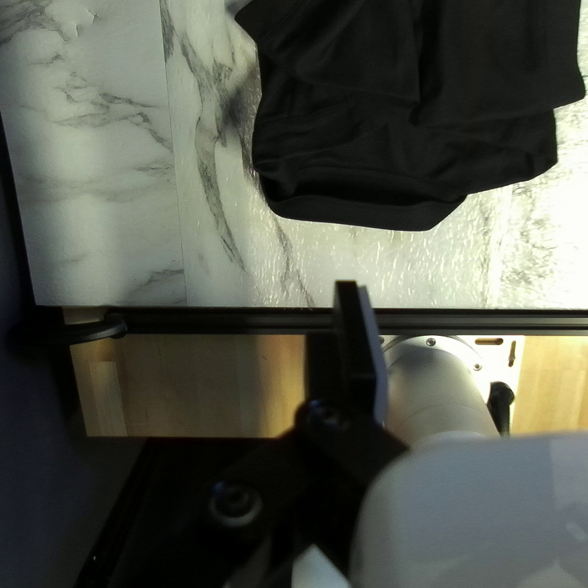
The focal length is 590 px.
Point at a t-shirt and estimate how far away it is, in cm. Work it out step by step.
Position in the image: (412, 130)
Edge pixels: (257, 115), (553, 115)
Apparent size = 553 - 257 = 296 px
Real size ≈ 24.9 cm
Depth = focal length · real size / apparent size = 590 · 24.9 / 296 = 49.6 cm
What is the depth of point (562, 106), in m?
0.486
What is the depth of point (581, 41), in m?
0.482
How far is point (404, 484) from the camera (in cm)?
7.3
